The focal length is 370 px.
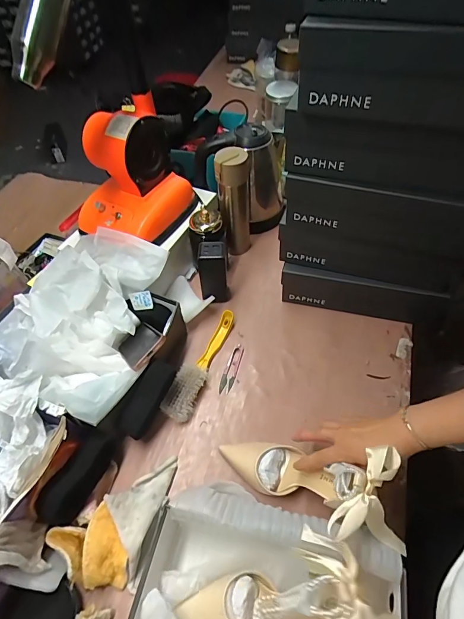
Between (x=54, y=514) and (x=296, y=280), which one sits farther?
(x=296, y=280)

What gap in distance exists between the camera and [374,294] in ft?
2.273

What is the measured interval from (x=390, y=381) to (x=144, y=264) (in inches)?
19.50

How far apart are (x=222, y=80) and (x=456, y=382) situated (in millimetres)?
1332

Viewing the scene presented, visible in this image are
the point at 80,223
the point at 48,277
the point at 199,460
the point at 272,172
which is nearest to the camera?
the point at 199,460

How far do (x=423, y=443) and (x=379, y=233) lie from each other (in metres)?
0.301

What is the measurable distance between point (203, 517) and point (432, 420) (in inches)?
11.87

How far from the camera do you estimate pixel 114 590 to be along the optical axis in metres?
0.495

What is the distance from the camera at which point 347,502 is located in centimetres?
42.5

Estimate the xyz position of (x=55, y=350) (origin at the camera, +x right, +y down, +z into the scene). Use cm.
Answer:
(-27.7, 6.5, 57.6)

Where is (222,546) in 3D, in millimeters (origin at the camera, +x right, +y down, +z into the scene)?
(-12, 315, 490)

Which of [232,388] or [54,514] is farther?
[232,388]

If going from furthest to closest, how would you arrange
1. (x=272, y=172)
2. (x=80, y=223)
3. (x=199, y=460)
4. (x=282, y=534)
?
(x=272, y=172), (x=80, y=223), (x=199, y=460), (x=282, y=534)

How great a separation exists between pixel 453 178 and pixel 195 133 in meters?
0.667

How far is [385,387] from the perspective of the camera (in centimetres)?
64.7

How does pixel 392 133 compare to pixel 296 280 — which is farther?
pixel 296 280

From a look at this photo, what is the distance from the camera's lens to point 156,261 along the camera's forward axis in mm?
681

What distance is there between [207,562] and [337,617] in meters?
0.194

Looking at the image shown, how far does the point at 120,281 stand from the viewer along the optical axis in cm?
69.3

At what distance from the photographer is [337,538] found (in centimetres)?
40.8

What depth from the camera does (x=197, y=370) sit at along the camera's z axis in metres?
0.659

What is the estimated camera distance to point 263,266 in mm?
848

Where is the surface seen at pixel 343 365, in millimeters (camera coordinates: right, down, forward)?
(205, 103, 677)
